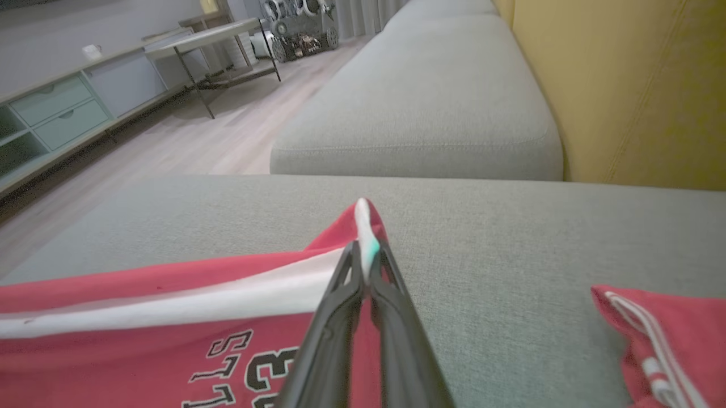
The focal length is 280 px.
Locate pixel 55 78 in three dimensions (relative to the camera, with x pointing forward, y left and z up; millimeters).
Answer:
(1491, 1765, 850)

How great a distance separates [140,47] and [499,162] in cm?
259.8

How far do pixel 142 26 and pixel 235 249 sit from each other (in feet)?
9.822

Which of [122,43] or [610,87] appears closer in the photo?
[610,87]

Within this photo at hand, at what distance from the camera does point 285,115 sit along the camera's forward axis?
1.690 meters

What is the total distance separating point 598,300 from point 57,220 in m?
1.956

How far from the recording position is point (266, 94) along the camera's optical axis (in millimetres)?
2097

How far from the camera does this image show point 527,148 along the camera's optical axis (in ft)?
1.446

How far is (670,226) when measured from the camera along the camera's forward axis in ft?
0.736

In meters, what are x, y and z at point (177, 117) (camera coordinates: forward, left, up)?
(2.109, 1.426, 0.841)

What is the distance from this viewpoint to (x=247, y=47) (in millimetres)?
2872

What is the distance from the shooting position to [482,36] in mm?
827

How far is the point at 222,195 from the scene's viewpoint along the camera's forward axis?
39.7 centimetres

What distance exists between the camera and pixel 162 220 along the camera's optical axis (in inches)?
14.60

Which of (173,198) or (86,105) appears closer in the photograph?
(173,198)

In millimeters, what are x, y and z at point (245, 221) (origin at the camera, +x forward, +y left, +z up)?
(328, 138, 6)

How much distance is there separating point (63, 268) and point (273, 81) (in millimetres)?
2409

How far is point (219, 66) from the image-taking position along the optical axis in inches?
116.54

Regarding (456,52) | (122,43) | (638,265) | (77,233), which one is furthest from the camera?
(122,43)

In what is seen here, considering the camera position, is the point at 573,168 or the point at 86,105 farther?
the point at 86,105

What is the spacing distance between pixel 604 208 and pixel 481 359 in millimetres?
199

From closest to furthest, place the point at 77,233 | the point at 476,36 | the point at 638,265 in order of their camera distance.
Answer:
the point at 638,265 < the point at 77,233 < the point at 476,36

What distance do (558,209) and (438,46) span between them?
2.406 ft
